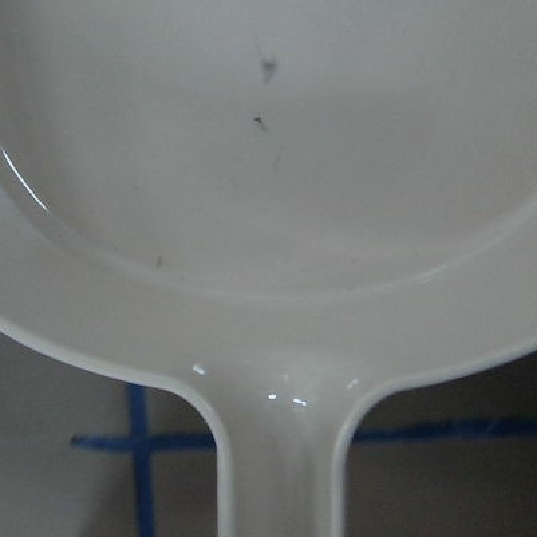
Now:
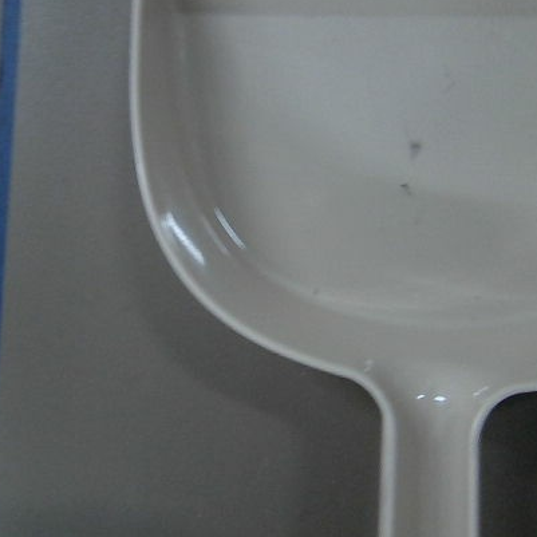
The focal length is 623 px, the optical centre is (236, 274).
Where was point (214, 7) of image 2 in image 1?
out of view
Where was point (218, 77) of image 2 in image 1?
out of view
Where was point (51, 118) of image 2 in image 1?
out of view
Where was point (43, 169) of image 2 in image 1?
out of view
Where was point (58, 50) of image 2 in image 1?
out of view
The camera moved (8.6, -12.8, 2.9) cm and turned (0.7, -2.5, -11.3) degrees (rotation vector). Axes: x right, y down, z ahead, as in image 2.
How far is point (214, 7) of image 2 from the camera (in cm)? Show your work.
In image 1: out of view, so can't triangulate
Depth: about 26.8 cm
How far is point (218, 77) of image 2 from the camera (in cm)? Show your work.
In image 1: out of view, so can't triangulate
Depth: about 26.9 cm
